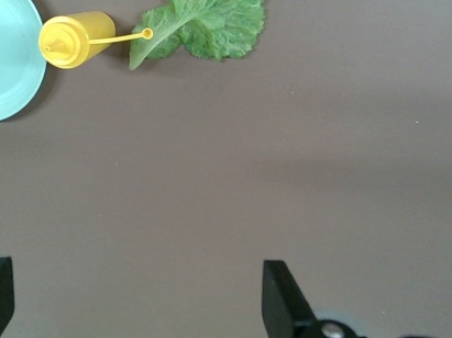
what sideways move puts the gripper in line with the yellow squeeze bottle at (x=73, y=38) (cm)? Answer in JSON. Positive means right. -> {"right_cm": -7.2}
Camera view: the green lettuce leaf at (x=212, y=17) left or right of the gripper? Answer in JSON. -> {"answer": "right"}
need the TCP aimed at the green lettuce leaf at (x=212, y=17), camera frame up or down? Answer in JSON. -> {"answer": "up"}
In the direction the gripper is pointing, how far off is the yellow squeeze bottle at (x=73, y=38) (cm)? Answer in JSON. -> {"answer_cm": 22.4}
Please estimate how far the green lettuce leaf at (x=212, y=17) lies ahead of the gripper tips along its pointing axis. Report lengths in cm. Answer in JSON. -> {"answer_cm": 33.8}
